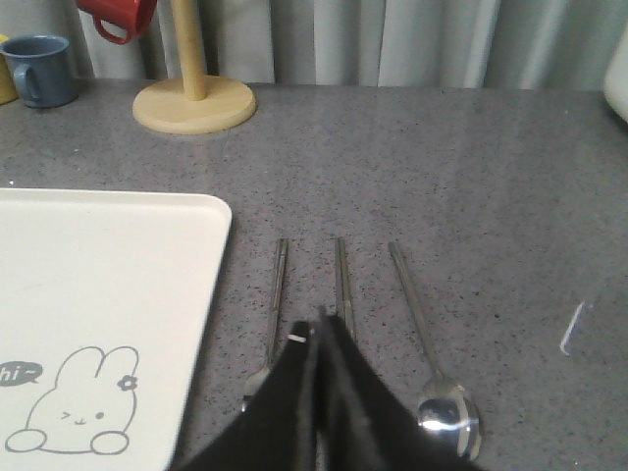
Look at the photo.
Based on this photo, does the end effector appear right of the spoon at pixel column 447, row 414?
nope
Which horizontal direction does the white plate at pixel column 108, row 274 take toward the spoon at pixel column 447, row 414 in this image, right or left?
right
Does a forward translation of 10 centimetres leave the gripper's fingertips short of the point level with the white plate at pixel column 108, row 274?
yep
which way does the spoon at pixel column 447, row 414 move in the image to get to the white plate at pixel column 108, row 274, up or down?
up
